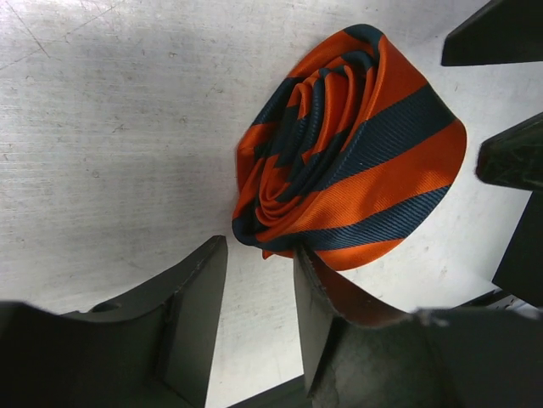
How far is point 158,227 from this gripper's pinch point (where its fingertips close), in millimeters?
46

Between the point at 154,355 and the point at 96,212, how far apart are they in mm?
90

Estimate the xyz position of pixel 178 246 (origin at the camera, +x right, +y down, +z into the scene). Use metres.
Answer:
(-0.044, 0.019, 0.160)

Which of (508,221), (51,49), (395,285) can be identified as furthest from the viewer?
(508,221)

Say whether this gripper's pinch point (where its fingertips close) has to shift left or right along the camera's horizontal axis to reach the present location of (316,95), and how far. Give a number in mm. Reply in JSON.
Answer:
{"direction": "right", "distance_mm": 23}

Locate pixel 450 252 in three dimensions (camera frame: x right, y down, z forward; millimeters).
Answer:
(168, 41, 309)

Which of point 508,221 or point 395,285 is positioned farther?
point 508,221

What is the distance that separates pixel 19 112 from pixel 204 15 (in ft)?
0.240

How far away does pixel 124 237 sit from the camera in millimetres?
144

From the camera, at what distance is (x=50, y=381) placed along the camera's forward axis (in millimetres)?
39

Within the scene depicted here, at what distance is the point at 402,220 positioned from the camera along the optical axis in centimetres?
13.8

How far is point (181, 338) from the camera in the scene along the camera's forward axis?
0.264 ft

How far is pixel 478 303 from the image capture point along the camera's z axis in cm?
40.3

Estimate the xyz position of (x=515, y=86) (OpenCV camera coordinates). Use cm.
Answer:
(19.0, -9.4, 25.5)

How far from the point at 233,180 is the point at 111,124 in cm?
5.9

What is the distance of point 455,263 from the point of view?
32.4 cm

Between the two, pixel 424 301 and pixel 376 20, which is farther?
pixel 424 301

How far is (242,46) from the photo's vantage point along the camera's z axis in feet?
0.451

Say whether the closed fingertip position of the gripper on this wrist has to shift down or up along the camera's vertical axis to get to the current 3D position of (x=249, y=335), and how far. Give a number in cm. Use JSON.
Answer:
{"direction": "down", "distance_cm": 6.4}

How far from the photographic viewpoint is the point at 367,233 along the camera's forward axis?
0.136 metres

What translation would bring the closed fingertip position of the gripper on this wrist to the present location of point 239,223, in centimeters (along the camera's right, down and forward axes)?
(-0.9, -1.0, 0.1)

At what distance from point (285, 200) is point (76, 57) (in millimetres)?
88

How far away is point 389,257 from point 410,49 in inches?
5.80

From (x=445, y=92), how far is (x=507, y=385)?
0.747 feet

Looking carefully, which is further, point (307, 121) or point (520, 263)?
point (520, 263)

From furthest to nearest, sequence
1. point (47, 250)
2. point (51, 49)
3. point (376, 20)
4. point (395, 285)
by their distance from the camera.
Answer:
point (395, 285) > point (376, 20) > point (47, 250) > point (51, 49)

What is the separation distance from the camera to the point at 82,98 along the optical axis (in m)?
0.116
